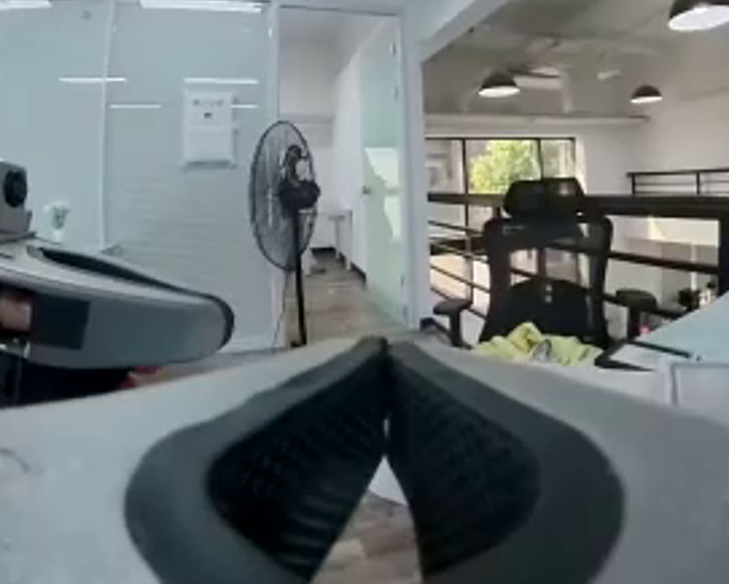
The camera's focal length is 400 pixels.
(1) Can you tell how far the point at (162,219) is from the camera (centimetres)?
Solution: 251.4
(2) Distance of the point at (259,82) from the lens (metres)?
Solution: 2.405
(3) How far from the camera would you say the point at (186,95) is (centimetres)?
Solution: 232.2
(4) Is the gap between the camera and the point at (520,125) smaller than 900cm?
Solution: yes
